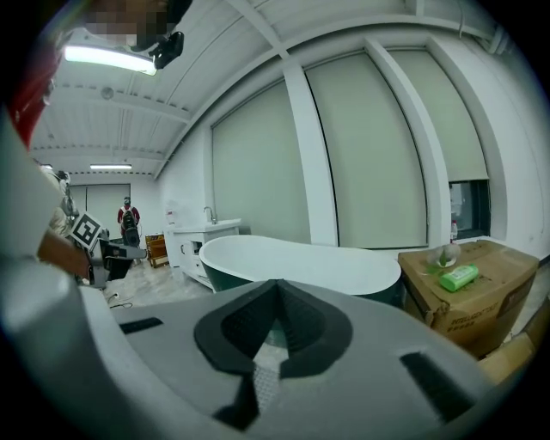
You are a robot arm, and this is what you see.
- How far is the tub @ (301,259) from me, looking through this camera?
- Approx. 1.01 metres.
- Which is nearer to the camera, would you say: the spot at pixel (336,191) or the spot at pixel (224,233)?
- The spot at pixel (336,191).
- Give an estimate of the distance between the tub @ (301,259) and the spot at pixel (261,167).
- Approx. 1.06 metres.
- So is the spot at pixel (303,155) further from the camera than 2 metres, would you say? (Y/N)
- N.
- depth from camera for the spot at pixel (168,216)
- Approx. 2.10 metres.
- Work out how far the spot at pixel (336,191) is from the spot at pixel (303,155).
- Approx. 0.42 metres.
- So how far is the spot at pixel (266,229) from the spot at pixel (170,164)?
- Approx. 3.33 metres.
